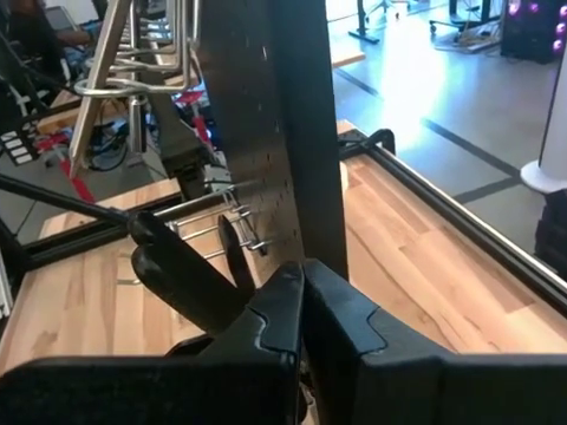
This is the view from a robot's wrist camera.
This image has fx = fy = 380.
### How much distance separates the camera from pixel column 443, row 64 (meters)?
Its depth is about 3.358 m.

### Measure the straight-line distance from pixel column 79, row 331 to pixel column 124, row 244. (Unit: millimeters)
~196 mm

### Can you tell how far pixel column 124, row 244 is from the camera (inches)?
I'd say 28.8 in.

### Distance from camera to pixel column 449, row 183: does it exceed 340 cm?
No

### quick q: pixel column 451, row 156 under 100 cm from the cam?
No

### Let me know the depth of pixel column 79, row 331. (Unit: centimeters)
Estimated at 57.5 cm.

